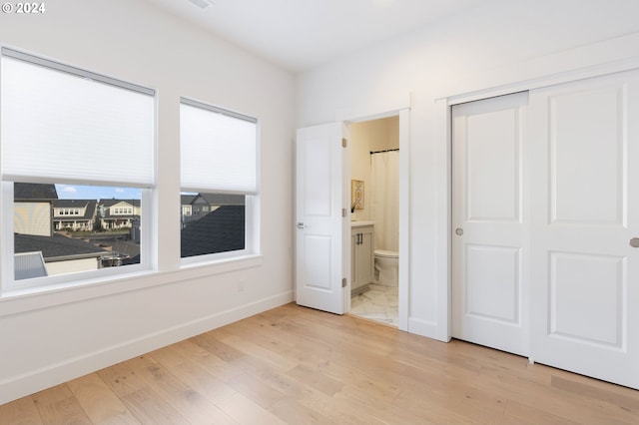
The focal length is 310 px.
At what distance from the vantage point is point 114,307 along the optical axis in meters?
2.35

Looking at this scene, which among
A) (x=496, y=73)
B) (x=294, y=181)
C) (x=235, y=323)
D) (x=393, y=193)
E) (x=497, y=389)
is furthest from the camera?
(x=393, y=193)

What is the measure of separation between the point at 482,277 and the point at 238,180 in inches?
102

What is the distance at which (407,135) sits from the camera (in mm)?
2959

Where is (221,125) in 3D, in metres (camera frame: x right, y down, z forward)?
(-1.03, -0.91, 3.22)

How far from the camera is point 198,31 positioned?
291 cm

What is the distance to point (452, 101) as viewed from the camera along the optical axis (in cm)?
272

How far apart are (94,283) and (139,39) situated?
195 cm

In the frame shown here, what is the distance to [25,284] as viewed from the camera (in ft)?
6.77

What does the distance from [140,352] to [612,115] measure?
3882 mm

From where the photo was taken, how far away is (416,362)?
7.78 ft

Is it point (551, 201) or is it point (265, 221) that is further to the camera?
point (265, 221)

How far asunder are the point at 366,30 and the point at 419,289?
2.53 m

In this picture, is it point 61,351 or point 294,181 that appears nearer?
point 61,351

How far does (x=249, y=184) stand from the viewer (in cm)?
349

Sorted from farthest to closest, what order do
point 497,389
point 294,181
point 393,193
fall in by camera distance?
point 393,193, point 294,181, point 497,389

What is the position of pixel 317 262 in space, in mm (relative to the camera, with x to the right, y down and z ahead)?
(-30, 597, 3646)

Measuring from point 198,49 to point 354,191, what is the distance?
2.95 metres

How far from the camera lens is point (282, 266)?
12.6ft

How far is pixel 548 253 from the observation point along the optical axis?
2.31m

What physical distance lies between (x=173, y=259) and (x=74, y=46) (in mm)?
1748

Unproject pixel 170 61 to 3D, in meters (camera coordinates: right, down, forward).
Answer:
(-1.31, -1.33, 2.71)

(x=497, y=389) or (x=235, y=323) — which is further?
(x=235, y=323)
